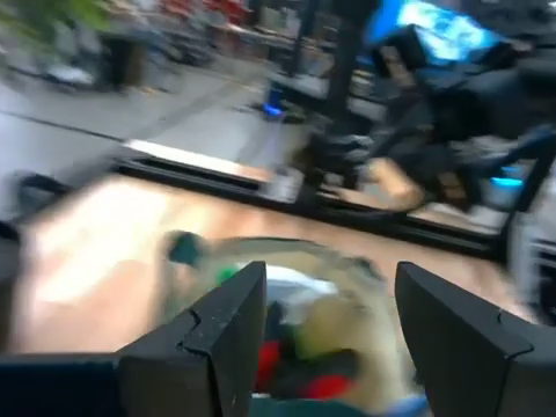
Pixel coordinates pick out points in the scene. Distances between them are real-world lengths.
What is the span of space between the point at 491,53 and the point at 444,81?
0.214 ft

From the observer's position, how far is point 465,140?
33.6cm

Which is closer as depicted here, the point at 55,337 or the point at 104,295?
the point at 55,337

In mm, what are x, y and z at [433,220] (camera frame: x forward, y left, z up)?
(746, -317, -25)

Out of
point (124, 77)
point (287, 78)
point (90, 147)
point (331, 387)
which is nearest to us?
point (331, 387)

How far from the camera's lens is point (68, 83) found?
4.140 metres

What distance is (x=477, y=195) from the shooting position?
354 millimetres

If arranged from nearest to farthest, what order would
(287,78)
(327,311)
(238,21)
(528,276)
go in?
(327,311) → (528,276) → (287,78) → (238,21)

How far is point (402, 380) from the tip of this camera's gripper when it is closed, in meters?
0.147

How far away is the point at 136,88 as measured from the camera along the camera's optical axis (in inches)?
180.95

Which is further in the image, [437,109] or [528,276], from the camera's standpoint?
[528,276]

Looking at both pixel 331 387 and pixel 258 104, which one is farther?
pixel 258 104

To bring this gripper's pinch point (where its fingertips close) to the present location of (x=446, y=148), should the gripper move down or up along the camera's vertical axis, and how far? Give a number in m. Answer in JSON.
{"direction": "up", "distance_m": 0.076}

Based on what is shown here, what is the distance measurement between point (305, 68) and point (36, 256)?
3.093 feet

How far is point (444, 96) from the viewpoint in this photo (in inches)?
12.88

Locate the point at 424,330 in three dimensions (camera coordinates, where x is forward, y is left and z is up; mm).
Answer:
(85, -34, -29)

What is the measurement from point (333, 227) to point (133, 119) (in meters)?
3.410

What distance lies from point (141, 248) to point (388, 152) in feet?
1.169

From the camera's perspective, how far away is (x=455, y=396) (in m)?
0.072

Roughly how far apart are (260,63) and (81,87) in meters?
2.640

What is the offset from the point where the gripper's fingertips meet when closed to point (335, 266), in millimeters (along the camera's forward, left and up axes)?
(203, -32, -29)

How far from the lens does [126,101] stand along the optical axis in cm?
411.0

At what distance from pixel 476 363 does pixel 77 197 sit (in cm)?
65.1

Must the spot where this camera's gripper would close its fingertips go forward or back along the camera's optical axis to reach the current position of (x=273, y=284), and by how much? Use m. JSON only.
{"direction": "forward", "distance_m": 0.141}

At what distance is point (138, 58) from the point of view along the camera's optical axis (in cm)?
454.5

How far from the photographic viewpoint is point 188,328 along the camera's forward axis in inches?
2.65

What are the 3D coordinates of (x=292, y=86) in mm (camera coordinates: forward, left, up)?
(1110, -44, 361)
